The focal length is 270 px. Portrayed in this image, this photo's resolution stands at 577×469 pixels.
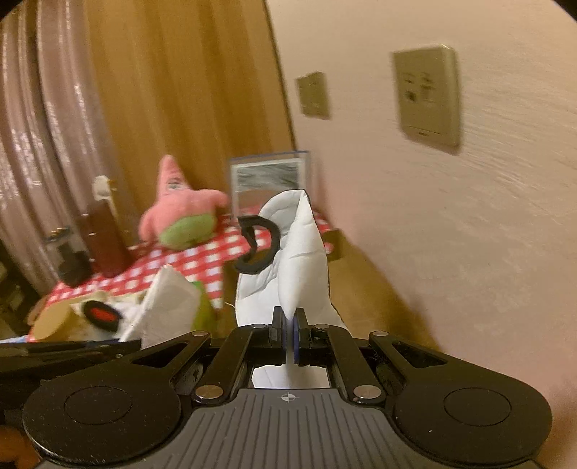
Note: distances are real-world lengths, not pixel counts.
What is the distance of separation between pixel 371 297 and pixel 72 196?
1.878m

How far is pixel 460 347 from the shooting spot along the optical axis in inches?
9.36

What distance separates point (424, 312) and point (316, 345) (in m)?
0.270

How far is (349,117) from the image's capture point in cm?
36.2

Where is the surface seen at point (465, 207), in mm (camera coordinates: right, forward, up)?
(154, 196, 35)

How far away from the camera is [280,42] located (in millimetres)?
546

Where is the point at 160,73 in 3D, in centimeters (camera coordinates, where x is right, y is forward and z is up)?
(-34.1, 55.1, 46.8)

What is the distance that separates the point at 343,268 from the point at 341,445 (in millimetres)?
438

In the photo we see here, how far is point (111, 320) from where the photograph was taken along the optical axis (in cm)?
38.7

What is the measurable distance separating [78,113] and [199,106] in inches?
49.03

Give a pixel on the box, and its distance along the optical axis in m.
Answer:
(364, 289), 0.418 m

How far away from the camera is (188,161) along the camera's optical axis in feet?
2.281

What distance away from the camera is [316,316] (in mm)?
154

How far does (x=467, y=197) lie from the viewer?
0.190 metres

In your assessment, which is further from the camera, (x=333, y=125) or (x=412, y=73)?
(x=333, y=125)

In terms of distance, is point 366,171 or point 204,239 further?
point 204,239

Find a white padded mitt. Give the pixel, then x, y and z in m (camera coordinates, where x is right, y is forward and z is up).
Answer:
[292,267], at (0.003, 0.164, -0.012)

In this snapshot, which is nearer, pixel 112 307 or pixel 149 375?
pixel 149 375

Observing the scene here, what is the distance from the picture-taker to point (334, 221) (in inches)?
24.06
